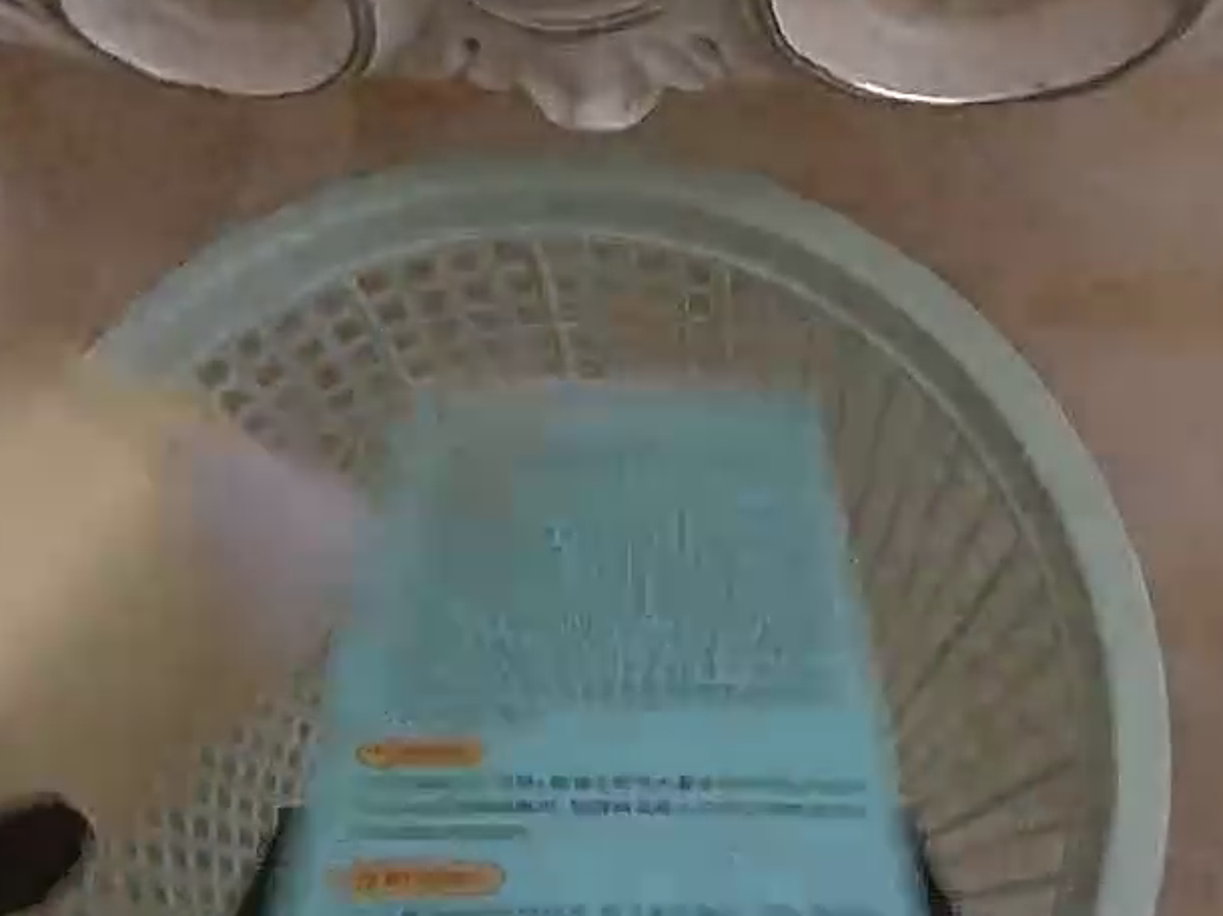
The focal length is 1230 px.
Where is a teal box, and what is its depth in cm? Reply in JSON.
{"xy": [620, 790], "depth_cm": 8.5}
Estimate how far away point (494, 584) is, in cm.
10.6
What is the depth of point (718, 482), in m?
0.116
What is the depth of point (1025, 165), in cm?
49.4
